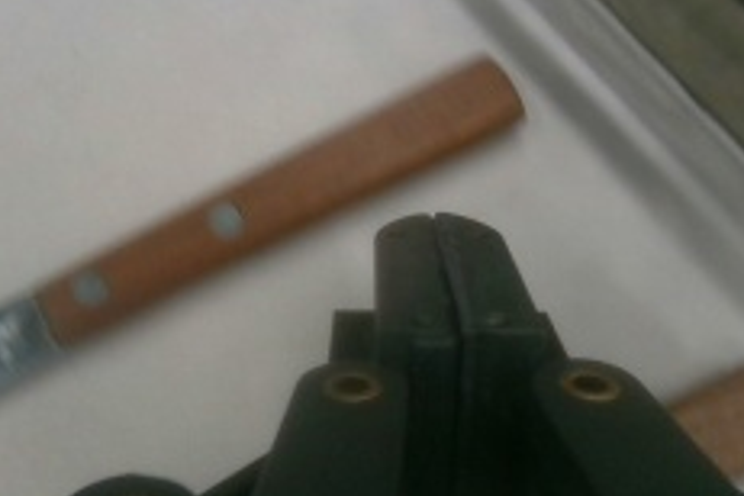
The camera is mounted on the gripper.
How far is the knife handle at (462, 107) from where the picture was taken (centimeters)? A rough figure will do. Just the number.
14
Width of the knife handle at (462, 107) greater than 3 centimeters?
no
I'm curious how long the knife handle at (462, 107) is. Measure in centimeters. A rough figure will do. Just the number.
10
